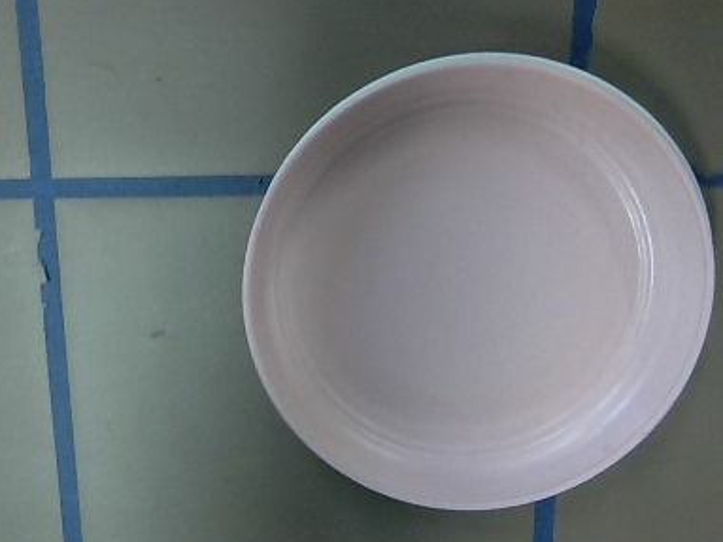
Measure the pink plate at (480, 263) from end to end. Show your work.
Real size ≈ 19.9 cm
Edges: (244, 281), (712, 281)
Size in pixels = 712 - 244 = 468 px
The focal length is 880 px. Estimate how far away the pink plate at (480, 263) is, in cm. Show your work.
Distance = focal length * real size / size in pixels = 880 * 19.9 / 468 = 37.4 cm
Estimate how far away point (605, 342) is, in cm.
39.9
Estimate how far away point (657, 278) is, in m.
0.383
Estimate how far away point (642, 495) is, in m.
0.429
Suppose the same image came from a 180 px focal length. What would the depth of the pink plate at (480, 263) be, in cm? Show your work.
Distance = focal length * real size / size in pixels = 180 * 19.9 / 468 = 7.7 cm
